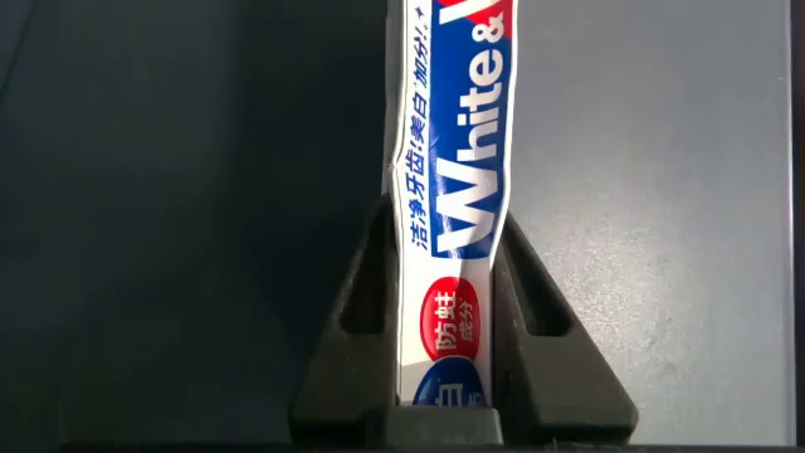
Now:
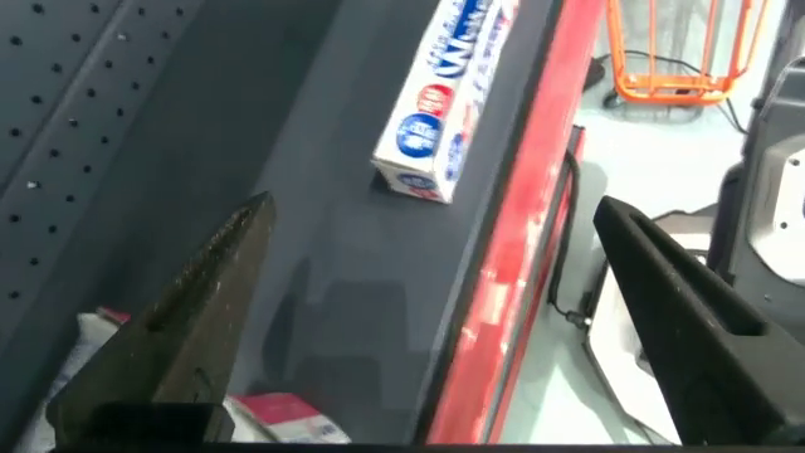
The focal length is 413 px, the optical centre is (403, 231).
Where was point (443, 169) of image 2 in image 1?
out of view
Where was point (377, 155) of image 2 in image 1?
out of view
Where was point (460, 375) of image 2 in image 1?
out of view
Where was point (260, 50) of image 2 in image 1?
[5, 121]
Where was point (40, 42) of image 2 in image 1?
out of view
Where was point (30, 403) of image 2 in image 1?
out of view
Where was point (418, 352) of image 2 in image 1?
out of view
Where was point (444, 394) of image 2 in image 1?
out of view
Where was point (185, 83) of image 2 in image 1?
out of view
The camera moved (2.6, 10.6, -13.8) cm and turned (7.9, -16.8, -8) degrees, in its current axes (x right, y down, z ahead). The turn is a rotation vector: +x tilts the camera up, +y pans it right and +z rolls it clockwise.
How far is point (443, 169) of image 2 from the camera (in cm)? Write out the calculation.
Same point in image 1: out of view, so can't triangulate
Estimated depth: about 21.3 cm
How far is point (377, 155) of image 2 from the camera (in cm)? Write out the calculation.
Same point in image 1: out of view, so can't triangulate
Estimated depth: about 20.8 cm
